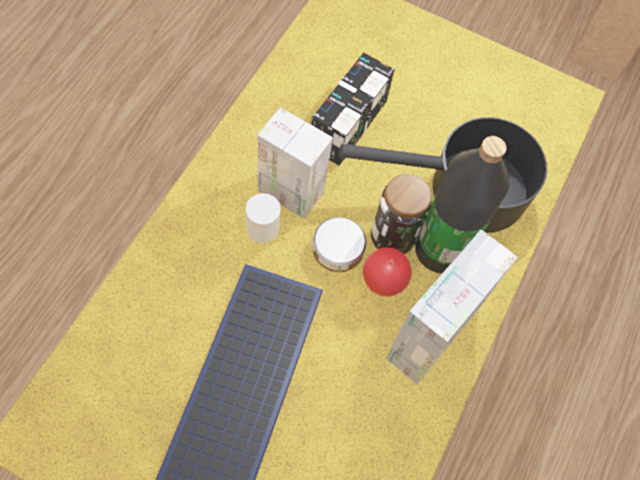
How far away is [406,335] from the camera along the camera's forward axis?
3.384 feet

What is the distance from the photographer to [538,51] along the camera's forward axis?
8.175 ft

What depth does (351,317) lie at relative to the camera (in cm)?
117.9

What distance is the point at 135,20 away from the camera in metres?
2.427

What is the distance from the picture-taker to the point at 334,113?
1.228 metres

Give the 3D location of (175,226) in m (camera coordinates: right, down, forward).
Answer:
(-0.234, -0.022, 1.225)

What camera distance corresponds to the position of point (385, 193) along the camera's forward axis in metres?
1.111

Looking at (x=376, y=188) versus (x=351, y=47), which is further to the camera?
(x=351, y=47)

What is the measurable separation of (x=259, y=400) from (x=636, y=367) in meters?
1.335

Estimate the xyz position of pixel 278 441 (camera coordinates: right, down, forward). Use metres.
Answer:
(-0.060, 0.290, 1.089)

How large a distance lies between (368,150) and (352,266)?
0.184m

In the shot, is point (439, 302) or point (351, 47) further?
point (351, 47)

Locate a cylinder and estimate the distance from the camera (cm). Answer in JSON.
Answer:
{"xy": [263, 218], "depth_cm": 116.5}

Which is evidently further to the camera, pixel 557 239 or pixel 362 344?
pixel 557 239

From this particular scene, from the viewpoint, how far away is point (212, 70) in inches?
93.05

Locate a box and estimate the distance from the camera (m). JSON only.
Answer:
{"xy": [293, 162], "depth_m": 1.116}

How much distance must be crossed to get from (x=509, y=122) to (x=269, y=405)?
23.57 inches

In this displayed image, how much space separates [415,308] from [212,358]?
33.0 cm

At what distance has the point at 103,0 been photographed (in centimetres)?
245.3
